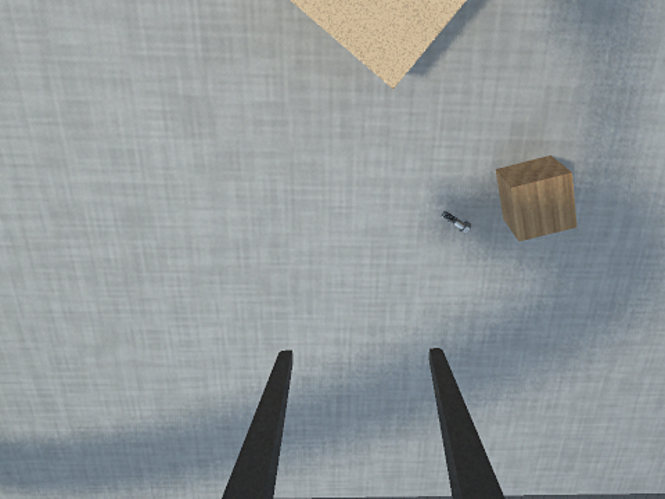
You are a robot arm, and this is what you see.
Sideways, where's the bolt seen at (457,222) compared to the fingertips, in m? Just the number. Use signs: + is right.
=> +0.078
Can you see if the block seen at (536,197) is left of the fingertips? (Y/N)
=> N
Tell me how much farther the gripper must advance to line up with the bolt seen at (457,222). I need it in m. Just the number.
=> 0.255
